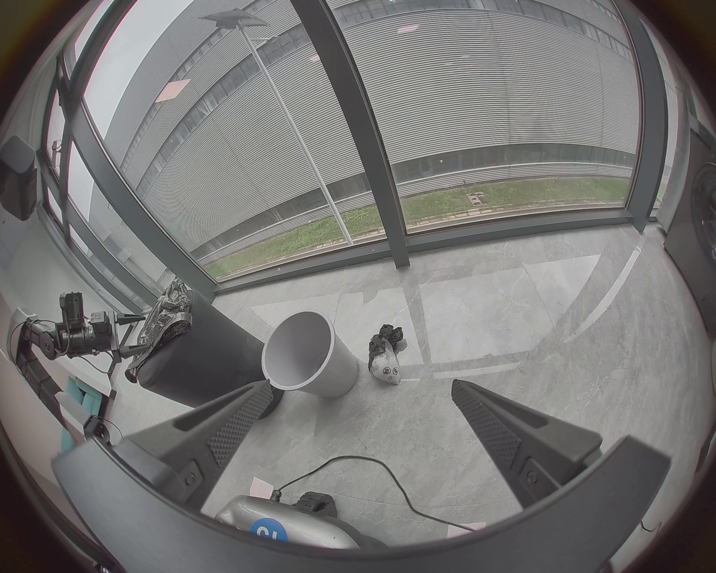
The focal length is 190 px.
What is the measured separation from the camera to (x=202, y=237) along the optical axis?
964mm

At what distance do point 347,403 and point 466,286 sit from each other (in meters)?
0.604

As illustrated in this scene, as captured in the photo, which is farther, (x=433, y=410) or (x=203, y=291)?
(x=203, y=291)

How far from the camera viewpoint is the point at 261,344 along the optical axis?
0.654 metres

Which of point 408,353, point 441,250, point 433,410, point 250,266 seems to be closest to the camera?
point 433,410

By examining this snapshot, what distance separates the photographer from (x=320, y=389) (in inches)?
18.20

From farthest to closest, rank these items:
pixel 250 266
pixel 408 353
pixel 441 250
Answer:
pixel 250 266, pixel 441 250, pixel 408 353

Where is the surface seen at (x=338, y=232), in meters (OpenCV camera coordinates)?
(-0.093, -0.261, 0.929)

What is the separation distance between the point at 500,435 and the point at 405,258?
2.673 feet

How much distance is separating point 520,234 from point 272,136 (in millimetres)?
1148

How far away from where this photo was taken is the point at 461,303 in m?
0.648

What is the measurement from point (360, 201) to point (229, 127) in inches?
24.16

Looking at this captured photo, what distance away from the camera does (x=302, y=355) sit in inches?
24.32

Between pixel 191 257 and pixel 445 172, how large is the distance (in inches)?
63.85

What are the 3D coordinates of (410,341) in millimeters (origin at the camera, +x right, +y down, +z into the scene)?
(185, 190, 632)

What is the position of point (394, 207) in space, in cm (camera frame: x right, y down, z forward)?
(13.5, -27.8, 65.2)

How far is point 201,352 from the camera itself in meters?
0.390

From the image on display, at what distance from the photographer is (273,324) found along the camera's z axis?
0.918m

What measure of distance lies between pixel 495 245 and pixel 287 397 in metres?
1.084

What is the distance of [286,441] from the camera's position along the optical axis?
521mm

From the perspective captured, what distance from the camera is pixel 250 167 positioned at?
2.141 feet

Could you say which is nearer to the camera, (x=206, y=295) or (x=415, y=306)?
(x=415, y=306)

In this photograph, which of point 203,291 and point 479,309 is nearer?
point 479,309
